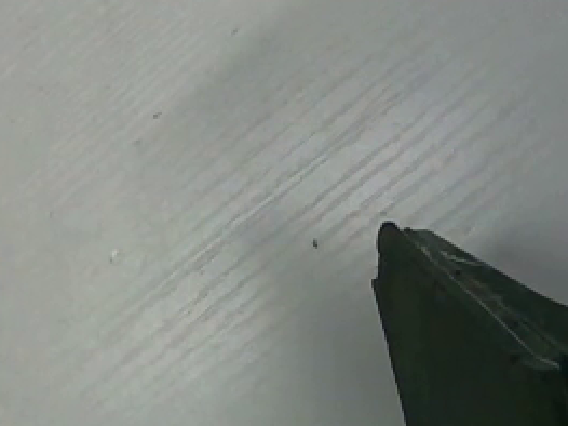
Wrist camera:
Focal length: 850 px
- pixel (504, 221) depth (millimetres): 187
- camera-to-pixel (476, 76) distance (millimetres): 189
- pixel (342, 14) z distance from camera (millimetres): 198
